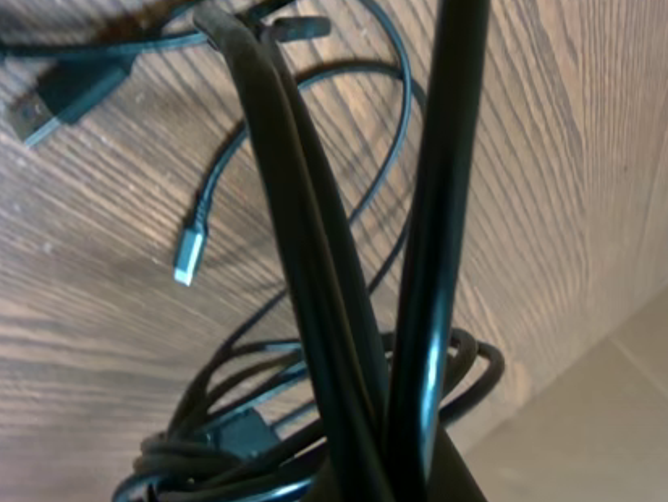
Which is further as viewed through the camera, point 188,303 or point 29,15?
point 188,303

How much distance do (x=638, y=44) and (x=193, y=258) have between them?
0.962ft

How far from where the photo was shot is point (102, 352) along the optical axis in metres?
0.27

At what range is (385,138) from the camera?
25.7 centimetres

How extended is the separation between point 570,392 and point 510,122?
693 millimetres

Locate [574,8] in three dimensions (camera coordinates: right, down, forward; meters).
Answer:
(0.126, -0.126, 0.257)

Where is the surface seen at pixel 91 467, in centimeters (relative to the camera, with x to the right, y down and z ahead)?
(-14.1, 12.7, 33.1)

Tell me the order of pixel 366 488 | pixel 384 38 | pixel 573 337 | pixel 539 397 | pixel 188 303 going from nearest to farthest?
pixel 366 488
pixel 384 38
pixel 188 303
pixel 573 337
pixel 539 397

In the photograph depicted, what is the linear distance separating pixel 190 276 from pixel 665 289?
854mm

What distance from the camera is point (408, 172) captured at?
28.4 cm

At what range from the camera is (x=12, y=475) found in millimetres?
299

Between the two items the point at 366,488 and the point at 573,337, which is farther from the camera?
the point at 573,337

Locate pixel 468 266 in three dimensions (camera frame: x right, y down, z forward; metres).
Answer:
(0.104, 0.012, 0.397)

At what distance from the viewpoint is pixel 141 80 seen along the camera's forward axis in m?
0.18

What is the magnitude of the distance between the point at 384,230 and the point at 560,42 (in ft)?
0.47

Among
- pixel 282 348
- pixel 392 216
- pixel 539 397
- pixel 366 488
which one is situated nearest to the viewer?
pixel 366 488

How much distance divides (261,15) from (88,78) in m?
0.06

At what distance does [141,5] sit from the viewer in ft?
0.55

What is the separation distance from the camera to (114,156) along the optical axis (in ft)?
0.65

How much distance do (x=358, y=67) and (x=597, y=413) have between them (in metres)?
0.80

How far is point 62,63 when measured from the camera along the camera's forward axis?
0.553ft

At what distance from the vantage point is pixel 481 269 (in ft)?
1.35

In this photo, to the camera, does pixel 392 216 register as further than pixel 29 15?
Yes
